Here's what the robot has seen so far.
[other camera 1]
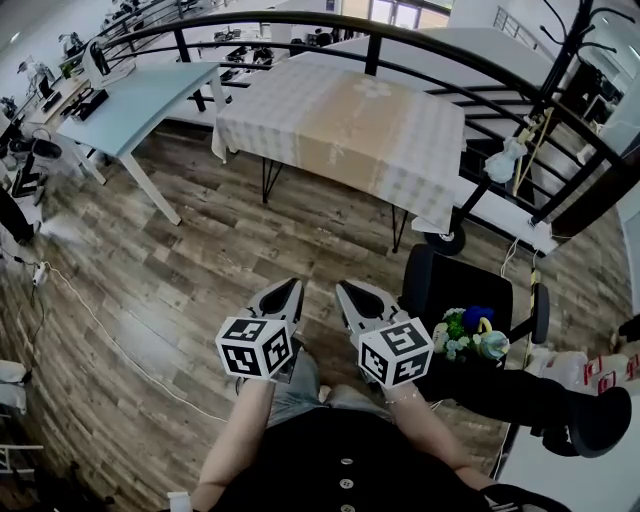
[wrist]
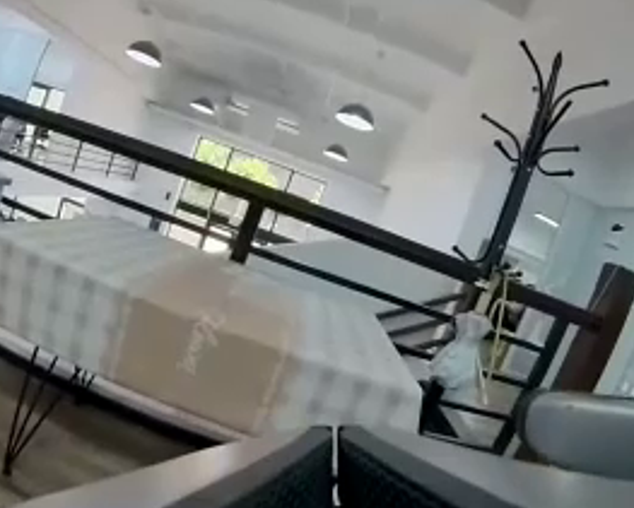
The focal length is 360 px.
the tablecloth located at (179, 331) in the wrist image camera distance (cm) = 64.9
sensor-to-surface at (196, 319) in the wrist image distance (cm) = 65.3
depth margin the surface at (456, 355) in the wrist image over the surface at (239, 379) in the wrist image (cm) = 26.4
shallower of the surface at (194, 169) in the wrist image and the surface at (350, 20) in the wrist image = surface at (194, 169) in the wrist image
